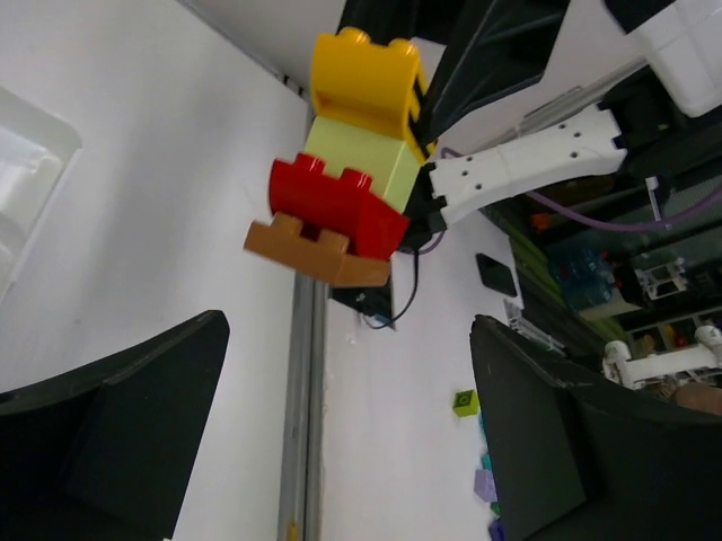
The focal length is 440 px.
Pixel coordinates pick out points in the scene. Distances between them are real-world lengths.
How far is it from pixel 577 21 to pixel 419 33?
22.72 inches

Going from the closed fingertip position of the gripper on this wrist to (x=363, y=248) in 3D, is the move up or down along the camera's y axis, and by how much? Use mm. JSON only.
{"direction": "up", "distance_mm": 25}

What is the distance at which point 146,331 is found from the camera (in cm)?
35.6

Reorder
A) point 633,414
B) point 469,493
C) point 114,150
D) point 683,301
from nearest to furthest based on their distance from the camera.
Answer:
point 633,414, point 114,150, point 469,493, point 683,301

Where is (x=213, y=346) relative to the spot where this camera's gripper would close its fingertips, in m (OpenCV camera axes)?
(-0.041, 0.006, -0.009)

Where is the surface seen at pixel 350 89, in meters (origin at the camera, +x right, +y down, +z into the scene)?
(-0.003, -0.054, 0.128)

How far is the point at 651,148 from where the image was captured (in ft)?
1.396

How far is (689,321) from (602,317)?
0.978 metres

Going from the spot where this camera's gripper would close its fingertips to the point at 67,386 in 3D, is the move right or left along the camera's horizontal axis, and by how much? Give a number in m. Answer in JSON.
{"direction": "left", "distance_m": 0.051}

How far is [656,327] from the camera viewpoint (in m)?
4.952

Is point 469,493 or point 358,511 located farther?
point 469,493

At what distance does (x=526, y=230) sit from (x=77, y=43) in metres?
4.379

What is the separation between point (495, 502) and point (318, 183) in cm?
64.5

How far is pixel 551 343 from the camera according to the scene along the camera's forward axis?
1024mm

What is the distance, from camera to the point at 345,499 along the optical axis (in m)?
0.436

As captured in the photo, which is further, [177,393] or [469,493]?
[469,493]

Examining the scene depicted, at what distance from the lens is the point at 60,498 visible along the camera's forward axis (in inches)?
2.80

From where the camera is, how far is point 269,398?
42.2 cm

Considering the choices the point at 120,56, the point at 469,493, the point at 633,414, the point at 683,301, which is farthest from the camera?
the point at 683,301

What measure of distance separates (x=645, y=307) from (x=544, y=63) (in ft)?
17.962

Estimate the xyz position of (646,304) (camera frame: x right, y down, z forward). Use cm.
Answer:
(303.3, 32.1, 465.7)

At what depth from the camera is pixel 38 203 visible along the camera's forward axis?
33.0cm

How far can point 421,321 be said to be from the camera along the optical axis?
66.5 centimetres

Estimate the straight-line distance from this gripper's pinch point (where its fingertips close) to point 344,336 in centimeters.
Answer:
37.9

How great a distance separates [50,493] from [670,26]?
406mm

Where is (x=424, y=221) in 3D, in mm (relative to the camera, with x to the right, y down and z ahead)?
(73, -61, 511)

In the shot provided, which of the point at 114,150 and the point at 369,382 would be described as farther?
the point at 369,382
